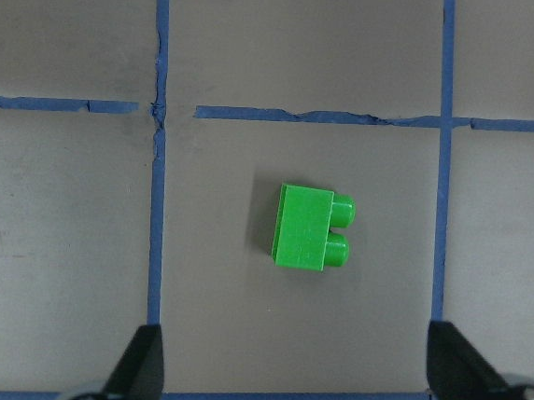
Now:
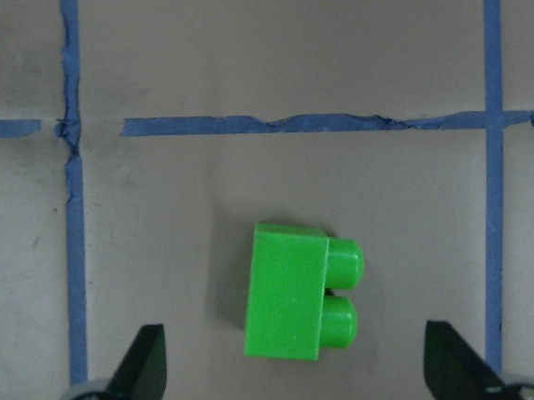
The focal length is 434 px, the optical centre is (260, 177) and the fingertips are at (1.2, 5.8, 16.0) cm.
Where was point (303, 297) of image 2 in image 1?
[315, 229]
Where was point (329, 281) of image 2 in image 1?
[332, 220]
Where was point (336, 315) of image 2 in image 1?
[335, 244]
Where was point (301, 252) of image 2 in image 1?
[314, 200]
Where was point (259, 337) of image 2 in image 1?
[285, 253]
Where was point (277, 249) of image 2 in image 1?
[299, 196]
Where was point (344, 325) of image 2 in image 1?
[340, 251]
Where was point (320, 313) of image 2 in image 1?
[326, 241]
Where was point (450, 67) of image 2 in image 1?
[418, 85]
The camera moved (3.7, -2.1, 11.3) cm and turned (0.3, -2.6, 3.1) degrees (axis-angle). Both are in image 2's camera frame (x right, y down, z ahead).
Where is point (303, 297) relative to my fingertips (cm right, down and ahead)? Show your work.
Same point in image 1: (315, 229)
Lens distortion: small
Corrected for the turn = (315, 229) rotated by (-0.3, 2.6, -3.1) degrees = (338, 228)
Parallax in y = 228 - 297 = -69 px
Pixels from centre = 228 - 177 = 51 px
Depth = (focal length * move down - pixels from centre * move ahead) / parallax = (434 * (-2.1) - 51 * 11.3) / (-69) = (-911.4 - 576.3) / (-69) = -1487.7 / (-69) = 21.6 cm
Right of the camera = (x - centre x) * depth / focal length = (303 - 260) * 21.6 / 434 = 2.1 cm
Down from the camera = (y - centre y) * depth / focal length = (297 - 177) * 21.6 / 434 = 6.0 cm
Offset = (right, down, depth) - fingertips = (2.1, 6.0, 21.6) - (1.2, 5.8, 16.0) = (0.9, 0.2, 5.6) cm
Between the fingers? no
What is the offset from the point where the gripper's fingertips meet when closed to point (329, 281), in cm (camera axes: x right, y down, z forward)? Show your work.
Same point in image 1: (332, 220)
Lens distortion: small
Corrected for the turn = (332, 220) rotated by (-0.3, 2.6, -3.1) degrees = (355, 218)
Parallax in y = 218 - 281 = -63 px
Pixels from centre = 218 - 177 = 41 px
Depth = (focal length * move down - pixels from centre * move ahead) / parallax = (434 * (-2.1) - 41 * 11.3) / (-63) = (-911.4 - 463.3) / (-63) = -1374.7 / (-63) = 21.8 cm
Right of the camera = (x - centre x) * depth / focal length = (329 - 260) * 21.8 / 434 = 3.5 cm
Down from the camera = (y - centre y) * depth / focal length = (281 - 177) * 21.8 / 434 = 5.2 cm
Offset = (right, down, depth) - fingertips = (3.5, 5.2, 21.8) - (1.2, 5.8, 16.0) = (2.3, -0.6, 5.8) cm
Between the fingers? no
